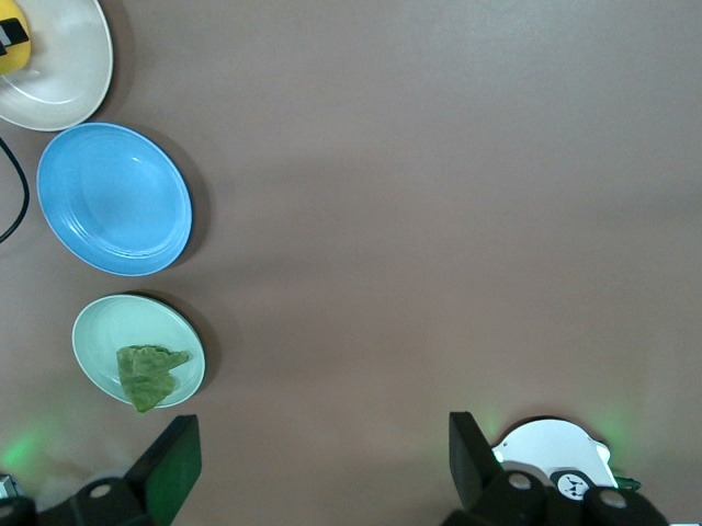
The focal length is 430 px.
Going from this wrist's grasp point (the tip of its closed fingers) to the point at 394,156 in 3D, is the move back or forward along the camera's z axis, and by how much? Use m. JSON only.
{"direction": "forward", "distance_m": 0.341}

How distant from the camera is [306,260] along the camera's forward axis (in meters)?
0.566

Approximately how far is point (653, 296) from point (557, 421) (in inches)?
9.08

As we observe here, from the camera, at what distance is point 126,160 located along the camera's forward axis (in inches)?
20.60

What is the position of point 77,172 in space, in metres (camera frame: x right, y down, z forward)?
(-0.351, -0.117, 0.534)

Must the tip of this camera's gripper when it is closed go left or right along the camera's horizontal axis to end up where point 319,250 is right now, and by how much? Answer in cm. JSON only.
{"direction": "left", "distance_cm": 3.4}

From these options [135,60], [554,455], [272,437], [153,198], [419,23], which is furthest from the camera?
[272,437]

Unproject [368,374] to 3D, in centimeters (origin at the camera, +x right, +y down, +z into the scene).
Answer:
(2.1, 16.3, 63.1)

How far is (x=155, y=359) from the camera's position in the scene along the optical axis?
61.9 cm

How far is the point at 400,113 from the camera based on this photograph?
485mm

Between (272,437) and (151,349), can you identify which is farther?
(272,437)

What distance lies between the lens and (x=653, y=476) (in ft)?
2.197

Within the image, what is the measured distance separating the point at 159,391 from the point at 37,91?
1.420ft

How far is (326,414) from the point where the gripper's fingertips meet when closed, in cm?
53.6

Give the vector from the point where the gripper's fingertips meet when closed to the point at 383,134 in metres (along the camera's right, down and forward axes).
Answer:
(0.046, -0.213, 0.332)

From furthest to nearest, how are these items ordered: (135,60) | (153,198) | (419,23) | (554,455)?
(554,455) > (153,198) > (135,60) > (419,23)

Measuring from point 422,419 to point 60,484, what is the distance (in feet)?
2.245

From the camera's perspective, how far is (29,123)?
19.94 inches

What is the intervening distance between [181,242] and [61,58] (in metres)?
0.246

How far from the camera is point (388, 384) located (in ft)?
2.086

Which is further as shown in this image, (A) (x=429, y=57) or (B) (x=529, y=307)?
(B) (x=529, y=307)

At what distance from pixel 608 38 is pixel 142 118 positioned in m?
0.530

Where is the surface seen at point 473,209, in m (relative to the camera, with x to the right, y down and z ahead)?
(0.148, -0.068, 0.523)

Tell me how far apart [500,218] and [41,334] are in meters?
0.695

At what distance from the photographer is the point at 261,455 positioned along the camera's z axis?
2.340ft

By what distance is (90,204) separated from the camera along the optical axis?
0.551 metres

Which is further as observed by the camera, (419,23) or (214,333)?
(214,333)
